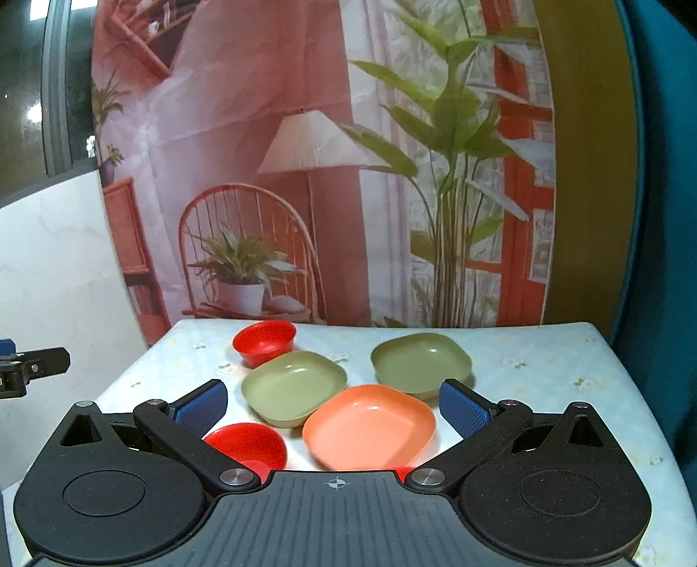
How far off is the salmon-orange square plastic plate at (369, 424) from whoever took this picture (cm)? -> 41.6 cm
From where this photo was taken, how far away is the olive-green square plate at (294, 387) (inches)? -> 20.2 in
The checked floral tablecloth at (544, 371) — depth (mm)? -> 458 mm
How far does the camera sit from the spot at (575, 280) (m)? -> 0.566 m
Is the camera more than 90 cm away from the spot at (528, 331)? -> No
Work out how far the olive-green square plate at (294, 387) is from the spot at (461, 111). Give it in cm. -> 57.2 cm
